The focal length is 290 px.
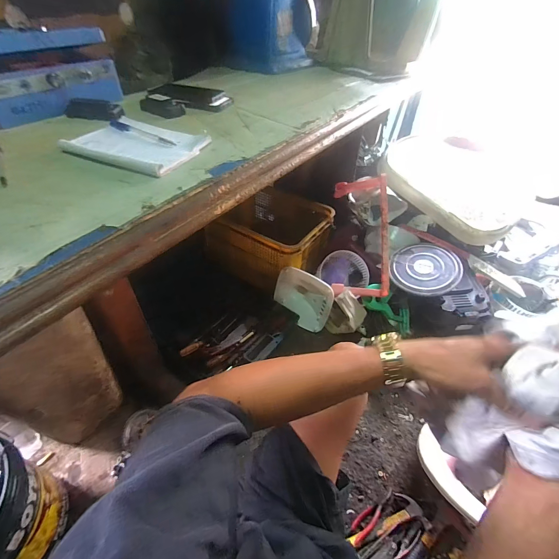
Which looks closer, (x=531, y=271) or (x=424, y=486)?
(x=424, y=486)

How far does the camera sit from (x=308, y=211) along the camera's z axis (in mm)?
1280

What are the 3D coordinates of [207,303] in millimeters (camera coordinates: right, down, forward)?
(-280, 97, 1136)

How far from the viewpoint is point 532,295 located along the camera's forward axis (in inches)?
44.41

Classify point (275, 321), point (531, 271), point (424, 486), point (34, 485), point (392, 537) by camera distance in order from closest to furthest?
point (34, 485) < point (392, 537) < point (424, 486) < point (275, 321) < point (531, 271)

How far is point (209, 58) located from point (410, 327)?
1.196 m

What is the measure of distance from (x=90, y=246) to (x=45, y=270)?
2.04 inches

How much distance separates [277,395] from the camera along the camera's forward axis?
33.1cm

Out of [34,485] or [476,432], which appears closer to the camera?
[476,432]

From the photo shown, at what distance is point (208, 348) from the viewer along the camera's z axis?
1.023m

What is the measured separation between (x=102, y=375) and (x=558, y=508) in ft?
2.947

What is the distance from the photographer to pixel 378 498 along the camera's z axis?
0.796 metres

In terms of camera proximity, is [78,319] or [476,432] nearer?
[476,432]

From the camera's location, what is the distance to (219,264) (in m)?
1.152

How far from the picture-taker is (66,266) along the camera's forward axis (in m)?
0.324

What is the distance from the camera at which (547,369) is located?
27.3 centimetres

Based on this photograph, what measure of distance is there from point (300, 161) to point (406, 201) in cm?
74.2

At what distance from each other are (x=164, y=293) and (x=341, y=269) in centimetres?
69.0

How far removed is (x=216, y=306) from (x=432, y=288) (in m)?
0.790

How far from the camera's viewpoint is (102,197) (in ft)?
1.362

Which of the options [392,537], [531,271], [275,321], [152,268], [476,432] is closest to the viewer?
[476,432]

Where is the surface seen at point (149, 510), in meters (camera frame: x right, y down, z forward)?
(-0.078, 0.139, 0.171)

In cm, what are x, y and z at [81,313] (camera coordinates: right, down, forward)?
(-45.2, 7.9, 66.0)
